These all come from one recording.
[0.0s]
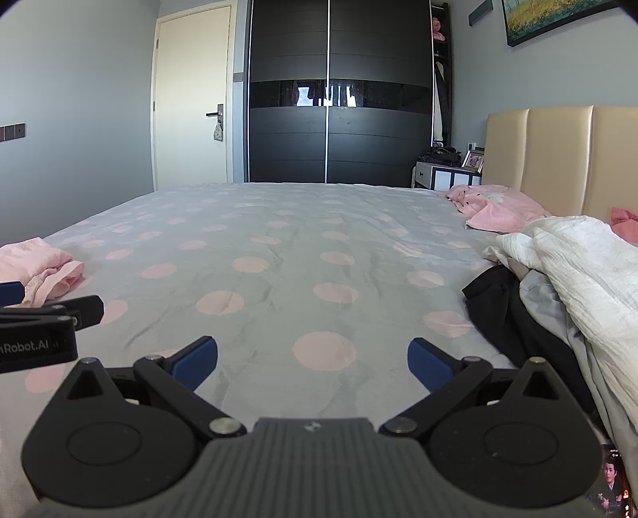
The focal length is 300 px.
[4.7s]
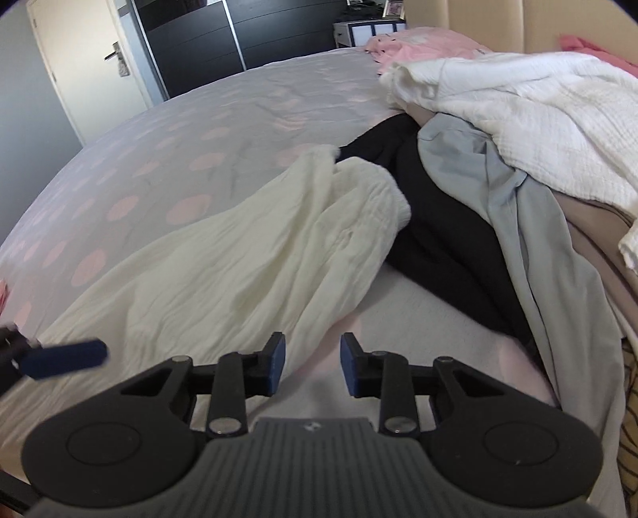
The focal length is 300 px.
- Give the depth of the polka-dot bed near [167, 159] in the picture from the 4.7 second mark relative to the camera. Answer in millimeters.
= 551
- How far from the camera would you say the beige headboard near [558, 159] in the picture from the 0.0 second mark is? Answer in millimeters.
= 844
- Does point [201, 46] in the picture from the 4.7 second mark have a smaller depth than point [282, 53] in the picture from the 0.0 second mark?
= Yes.
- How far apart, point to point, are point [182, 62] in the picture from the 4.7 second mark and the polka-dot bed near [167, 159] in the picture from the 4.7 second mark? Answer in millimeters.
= 2002
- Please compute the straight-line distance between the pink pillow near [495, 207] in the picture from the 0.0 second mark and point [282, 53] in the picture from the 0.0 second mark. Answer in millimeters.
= 2194
